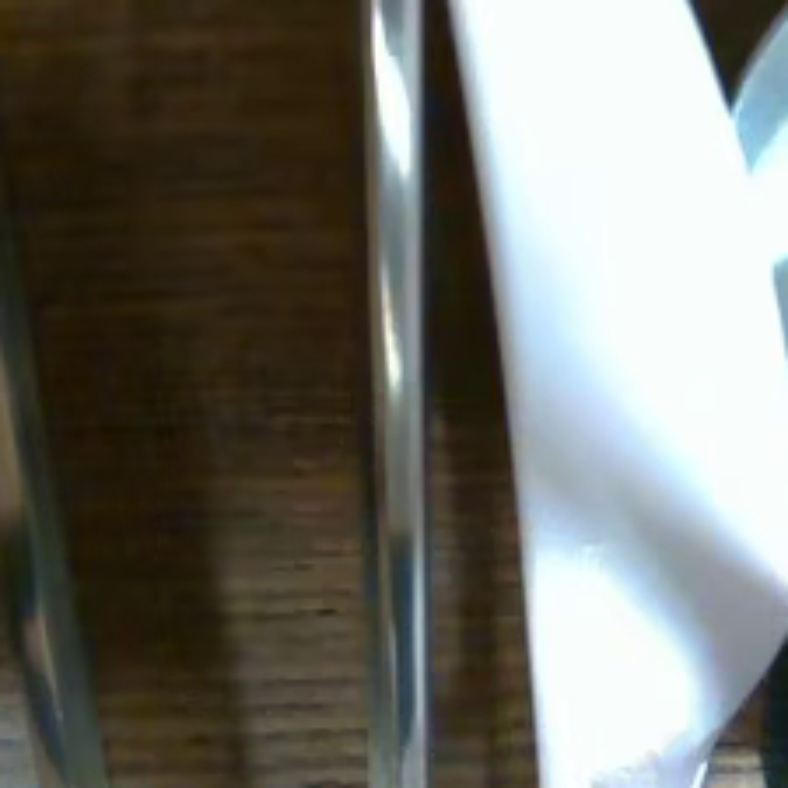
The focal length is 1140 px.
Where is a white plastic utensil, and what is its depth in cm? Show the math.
Location: (653, 432)
Edges: (503, 339), (774, 308)
Size in pixels = sqrt((774 - 503)**2 + (339 - 308)**2) = 273 px
Actual size ~ 2.0 cm
Depth = focal length * actual size / size in pixels = 1140 * 2.0 / 273 = 8.4 cm
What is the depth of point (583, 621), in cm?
9.0
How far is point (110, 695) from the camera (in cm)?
10.0
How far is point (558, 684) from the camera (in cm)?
9.2
